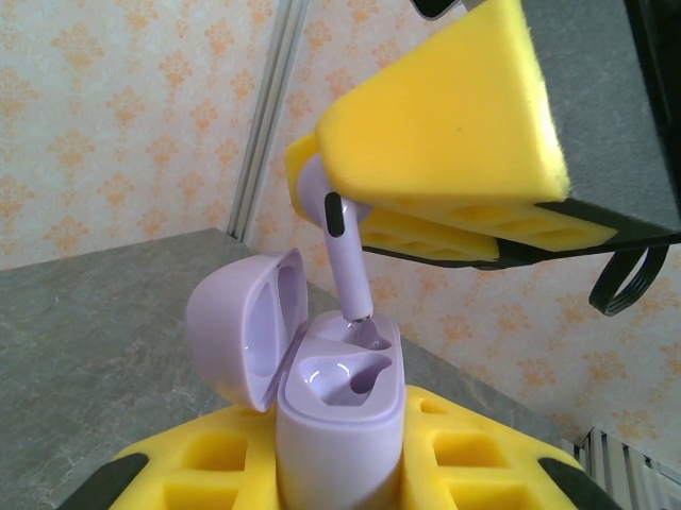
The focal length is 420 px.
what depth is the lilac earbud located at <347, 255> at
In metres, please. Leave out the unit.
0.077
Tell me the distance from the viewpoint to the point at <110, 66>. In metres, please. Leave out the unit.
0.541
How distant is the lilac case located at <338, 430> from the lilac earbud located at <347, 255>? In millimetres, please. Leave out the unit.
32
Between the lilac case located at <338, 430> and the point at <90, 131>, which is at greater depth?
point at <90, 131>
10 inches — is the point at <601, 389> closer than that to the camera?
No
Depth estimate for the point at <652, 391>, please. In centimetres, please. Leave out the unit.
58.5
